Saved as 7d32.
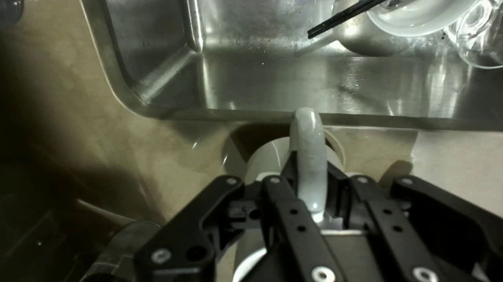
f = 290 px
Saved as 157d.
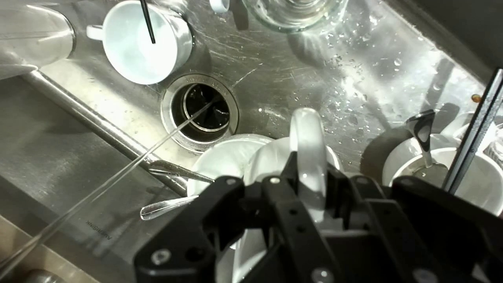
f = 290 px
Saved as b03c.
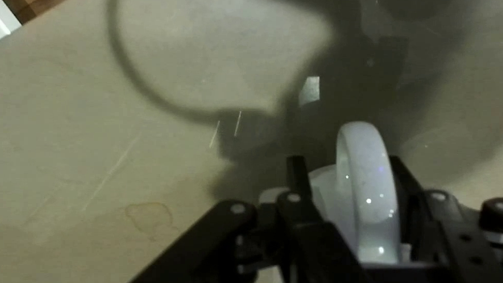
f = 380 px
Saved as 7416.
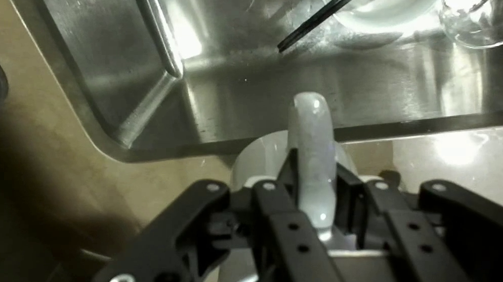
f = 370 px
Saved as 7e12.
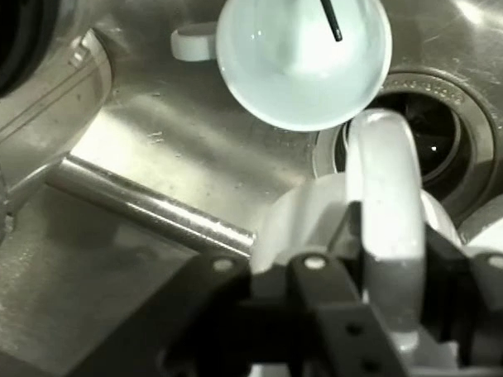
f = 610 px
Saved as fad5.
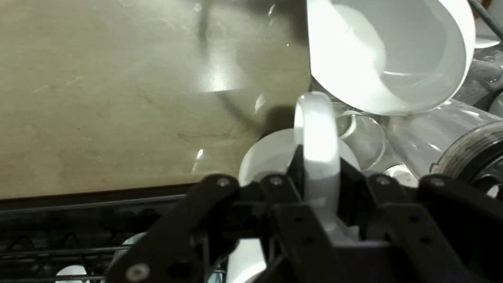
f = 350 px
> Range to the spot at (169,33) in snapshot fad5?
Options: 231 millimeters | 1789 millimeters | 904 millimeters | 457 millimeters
231 millimeters
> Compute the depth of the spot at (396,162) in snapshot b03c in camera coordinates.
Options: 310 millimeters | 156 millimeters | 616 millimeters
156 millimeters
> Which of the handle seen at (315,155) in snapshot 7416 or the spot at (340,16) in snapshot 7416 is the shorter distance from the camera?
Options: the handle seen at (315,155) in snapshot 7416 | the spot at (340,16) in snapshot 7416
the handle seen at (315,155) in snapshot 7416
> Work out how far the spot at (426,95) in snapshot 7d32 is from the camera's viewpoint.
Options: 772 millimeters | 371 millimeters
371 millimeters
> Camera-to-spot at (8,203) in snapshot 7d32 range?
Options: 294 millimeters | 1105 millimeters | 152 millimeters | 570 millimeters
294 millimeters
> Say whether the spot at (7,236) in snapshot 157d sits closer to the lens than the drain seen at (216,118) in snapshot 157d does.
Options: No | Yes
Yes
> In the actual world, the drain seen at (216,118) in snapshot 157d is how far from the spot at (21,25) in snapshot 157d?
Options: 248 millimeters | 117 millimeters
248 millimeters
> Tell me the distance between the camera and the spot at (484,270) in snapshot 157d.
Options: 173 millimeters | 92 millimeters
92 millimeters
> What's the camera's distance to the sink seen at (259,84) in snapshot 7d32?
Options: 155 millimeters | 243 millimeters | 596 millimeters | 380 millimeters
380 millimeters
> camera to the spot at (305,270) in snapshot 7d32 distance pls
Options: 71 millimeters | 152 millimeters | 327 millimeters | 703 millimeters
71 millimeters
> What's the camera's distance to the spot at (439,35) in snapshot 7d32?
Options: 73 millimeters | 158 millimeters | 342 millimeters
342 millimeters
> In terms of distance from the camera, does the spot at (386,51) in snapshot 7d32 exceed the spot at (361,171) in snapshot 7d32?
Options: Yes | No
Yes
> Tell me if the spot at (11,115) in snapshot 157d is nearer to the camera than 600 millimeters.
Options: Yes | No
Yes
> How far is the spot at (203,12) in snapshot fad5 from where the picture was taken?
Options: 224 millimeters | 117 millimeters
224 millimeters
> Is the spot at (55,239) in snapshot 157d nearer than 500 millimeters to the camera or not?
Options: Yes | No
Yes
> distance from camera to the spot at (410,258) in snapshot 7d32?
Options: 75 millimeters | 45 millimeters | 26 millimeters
75 millimeters
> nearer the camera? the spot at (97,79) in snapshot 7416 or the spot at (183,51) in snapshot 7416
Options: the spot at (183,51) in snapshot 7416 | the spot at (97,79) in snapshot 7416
the spot at (97,79) in snapshot 7416
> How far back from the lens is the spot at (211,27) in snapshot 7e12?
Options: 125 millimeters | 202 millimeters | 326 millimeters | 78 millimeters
326 millimeters
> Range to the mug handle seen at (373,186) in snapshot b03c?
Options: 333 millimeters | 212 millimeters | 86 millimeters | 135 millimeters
135 millimeters
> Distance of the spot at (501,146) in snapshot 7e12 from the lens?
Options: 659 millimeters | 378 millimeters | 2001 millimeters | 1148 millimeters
378 millimeters
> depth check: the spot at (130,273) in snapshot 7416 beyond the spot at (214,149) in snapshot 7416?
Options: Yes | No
No
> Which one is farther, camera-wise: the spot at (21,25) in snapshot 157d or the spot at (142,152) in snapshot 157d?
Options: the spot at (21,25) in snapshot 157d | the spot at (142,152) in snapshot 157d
the spot at (142,152) in snapshot 157d
